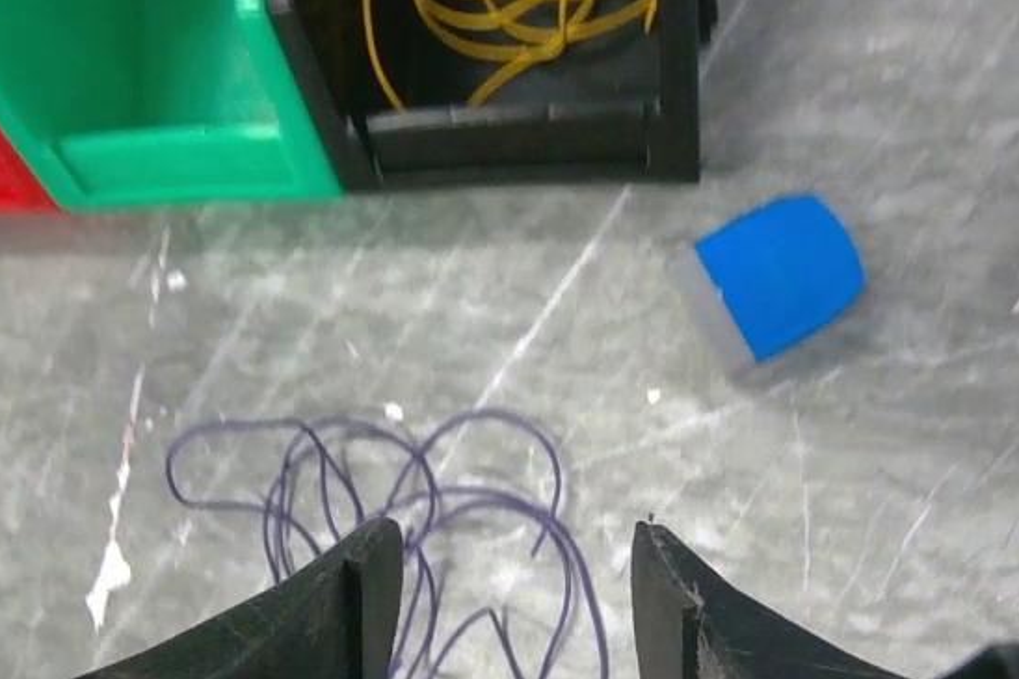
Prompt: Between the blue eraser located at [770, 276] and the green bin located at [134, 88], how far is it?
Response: Best guess: 10.3 in.

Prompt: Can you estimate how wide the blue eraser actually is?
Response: Something like 2.0 in.

